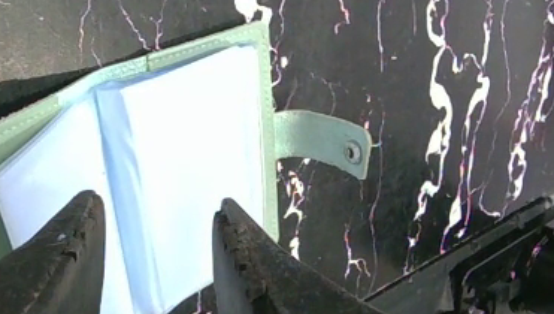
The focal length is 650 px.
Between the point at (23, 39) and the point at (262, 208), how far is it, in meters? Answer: Close to 0.130 meters.
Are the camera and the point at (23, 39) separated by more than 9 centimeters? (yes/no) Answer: Yes.
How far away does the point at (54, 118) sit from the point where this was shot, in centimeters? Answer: Depth: 19.6 centimeters.
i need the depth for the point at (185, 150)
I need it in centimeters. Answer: It's about 23.3 centimeters away.
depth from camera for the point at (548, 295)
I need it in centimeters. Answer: About 49.0 centimeters.
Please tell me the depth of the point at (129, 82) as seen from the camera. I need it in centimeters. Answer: 21.0 centimeters, roughly.
